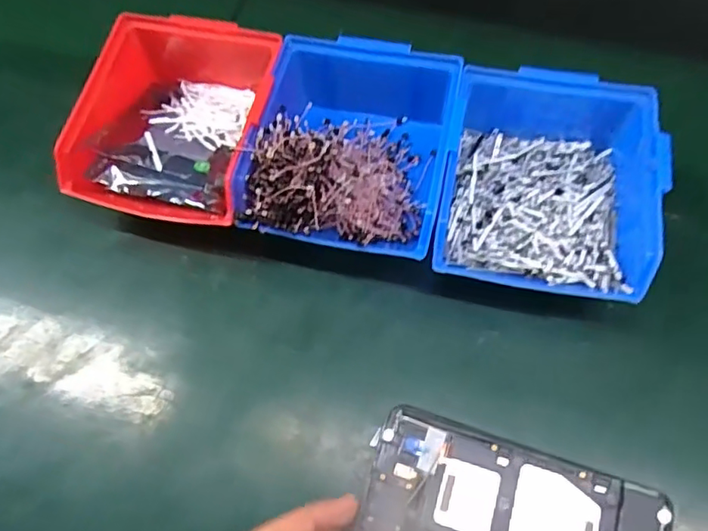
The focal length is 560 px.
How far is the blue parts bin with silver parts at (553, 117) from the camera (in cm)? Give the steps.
Opposite edges: (449, 154), (672, 187)
Actual size ≈ 14.7 cm
Size in pixels = √((672 - 449)² + (187 - 154)²) = 225 px
Distance from the camera = focal length · actual size / size in pixels = 560 · 14.7 / 225 = 36.6 cm
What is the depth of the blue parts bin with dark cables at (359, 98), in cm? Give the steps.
Opposite edges: (370, 40), (334, 248)
Actual size ≈ 14.3 cm
Size in pixels = √((370 - 334)² + (248 - 40)²) = 211 px
Distance from the camera = focal length · actual size / size in pixels = 560 · 14.3 / 211 = 38.0 cm
